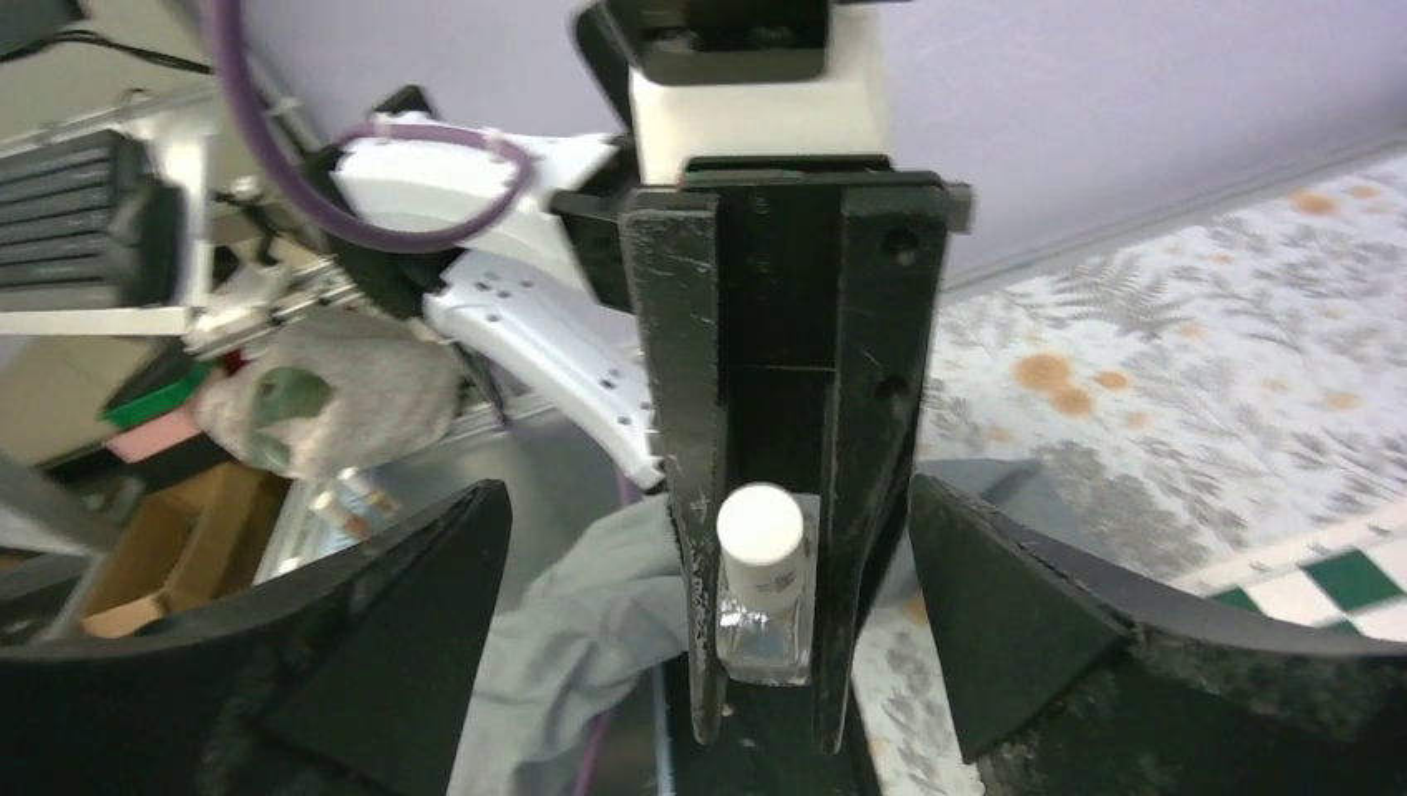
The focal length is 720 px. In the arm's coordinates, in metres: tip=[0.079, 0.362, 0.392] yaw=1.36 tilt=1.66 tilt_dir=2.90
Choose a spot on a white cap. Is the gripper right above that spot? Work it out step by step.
White cap: pixel (759, 513)
Going straight down, the gripper lands at: (733, 539)
Offset right in the picture ~ 0.014 m
Offset up in the picture ~ -0.016 m (measured parallel to the ground, though from here the point appears above the landing spot)
Picture right, in the arm's axes = (cos(yaw), sin(yaw)) = (cos(1.36), sin(1.36)) = (0.209, 0.978)
Picture up, in the arm's axes = (-sin(yaw), cos(yaw)) = (-0.978, 0.209)
Move = offset right * picture right + offset up * picture up = 0.014 * (0.209, 0.978) + (-0.016) * (-0.978, 0.209) = (0.019, 0.010) m
Target = tip + move = (0.079, 0.362) + (0.019, 0.010) = (0.098, 0.372) m
Length of the move = sqrt(0.019**2 + 0.010**2) = 0.021 m
Lined up (within 0.02 m)? 0.021 >= 0.02, so no
